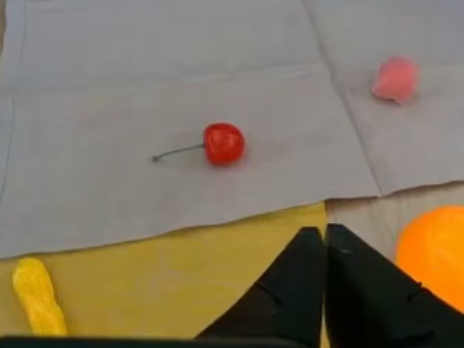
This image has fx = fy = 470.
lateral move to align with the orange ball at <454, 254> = Right: 0.069 m
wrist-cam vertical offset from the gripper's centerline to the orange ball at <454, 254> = Down: 0.054 m
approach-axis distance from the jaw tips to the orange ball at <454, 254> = 0.086 m
